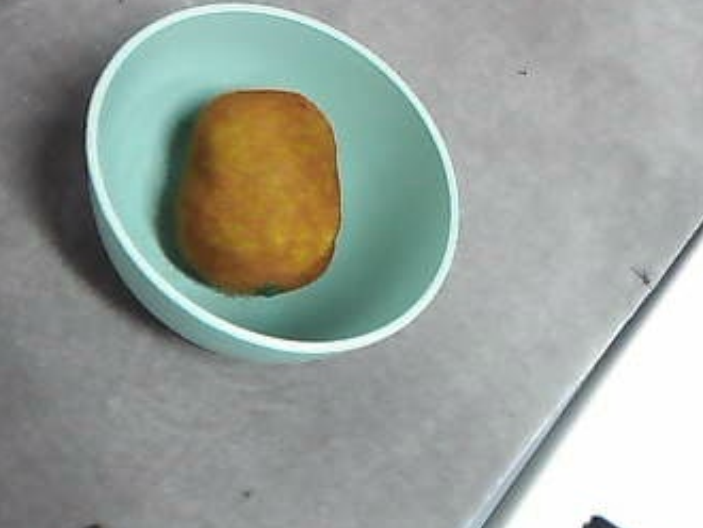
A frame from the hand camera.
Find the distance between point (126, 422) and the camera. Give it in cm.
30.2cm.
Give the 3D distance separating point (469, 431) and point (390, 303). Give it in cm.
7.4cm.
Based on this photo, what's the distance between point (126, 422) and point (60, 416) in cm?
2.0cm.
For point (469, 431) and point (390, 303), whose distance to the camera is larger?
Point (469, 431).
